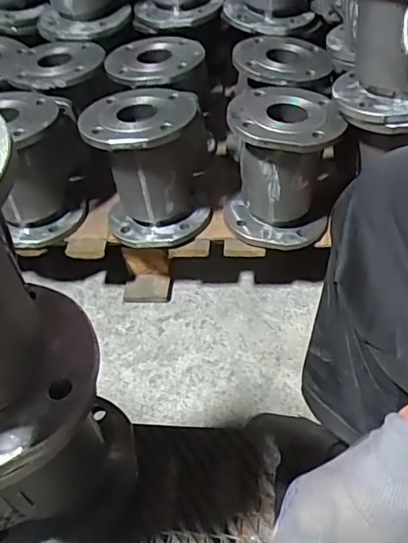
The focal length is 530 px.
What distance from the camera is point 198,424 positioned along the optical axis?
839mm

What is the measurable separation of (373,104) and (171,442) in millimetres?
528

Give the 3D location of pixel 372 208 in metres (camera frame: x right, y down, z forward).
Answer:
(0.143, -0.053, 0.441)

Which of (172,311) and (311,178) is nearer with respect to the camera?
(311,178)

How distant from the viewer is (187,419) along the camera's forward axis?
0.844 metres

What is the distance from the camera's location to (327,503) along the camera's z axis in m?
0.313

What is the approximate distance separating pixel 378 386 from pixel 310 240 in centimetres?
40.2

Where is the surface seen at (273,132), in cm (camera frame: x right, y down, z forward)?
(10.1, -20.0, 76.4)

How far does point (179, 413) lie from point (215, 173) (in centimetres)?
44.9

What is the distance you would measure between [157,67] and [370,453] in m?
0.766

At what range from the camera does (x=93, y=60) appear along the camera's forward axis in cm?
96.8

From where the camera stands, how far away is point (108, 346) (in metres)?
0.946

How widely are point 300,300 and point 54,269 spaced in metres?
0.487

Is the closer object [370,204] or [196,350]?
[370,204]

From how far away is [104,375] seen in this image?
91.0 cm

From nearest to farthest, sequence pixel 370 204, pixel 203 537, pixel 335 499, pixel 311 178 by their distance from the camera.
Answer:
pixel 335 499, pixel 370 204, pixel 203 537, pixel 311 178

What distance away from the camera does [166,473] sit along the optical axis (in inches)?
22.72

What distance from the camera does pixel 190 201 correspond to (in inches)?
36.94

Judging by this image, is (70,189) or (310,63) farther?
(70,189)

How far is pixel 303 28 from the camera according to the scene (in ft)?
3.231

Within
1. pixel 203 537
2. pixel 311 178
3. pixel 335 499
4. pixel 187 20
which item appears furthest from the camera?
pixel 187 20

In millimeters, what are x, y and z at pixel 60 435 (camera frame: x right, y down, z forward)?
(-102, 118, 386)

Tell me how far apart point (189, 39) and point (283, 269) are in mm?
451
